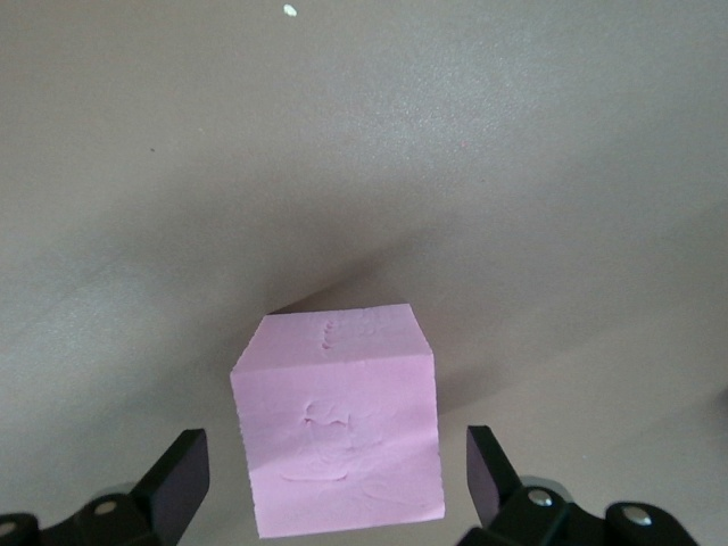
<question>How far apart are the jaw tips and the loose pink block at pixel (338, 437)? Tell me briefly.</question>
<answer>I estimate 1.0 inches.</answer>
